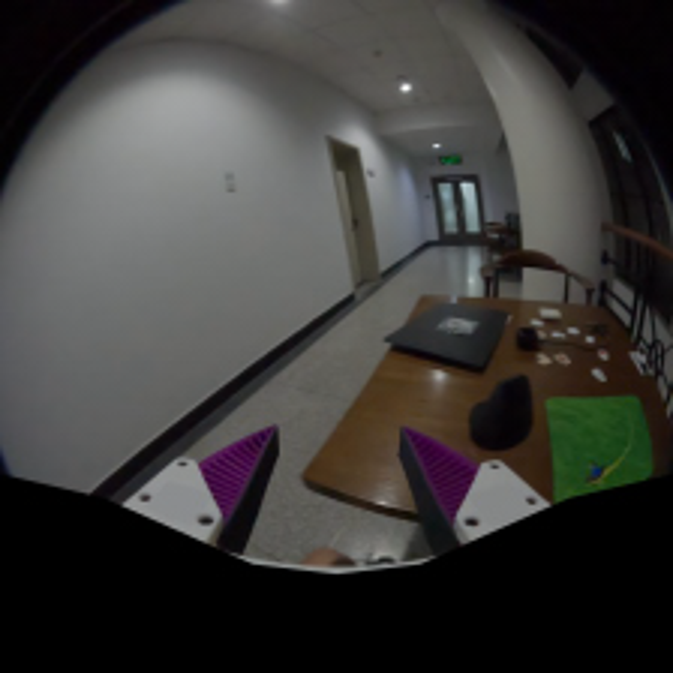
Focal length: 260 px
Of the pair the chair located at [527, 259] and the door located at [455, 205], the one farther out is the door.
Measured from the camera, the closer of the table located at [386, 407] and the grey floor located at [286, 377] is the table.
The surface at [533, 202] is at a depth of 117.0 centimeters.
Between the door located at [455, 205] and the chair located at [527, 259], the distance is 548.8 centimeters.
Between the table located at [386, 407] and the grey floor located at [286, 377], the distance is 166.1 centimeters.
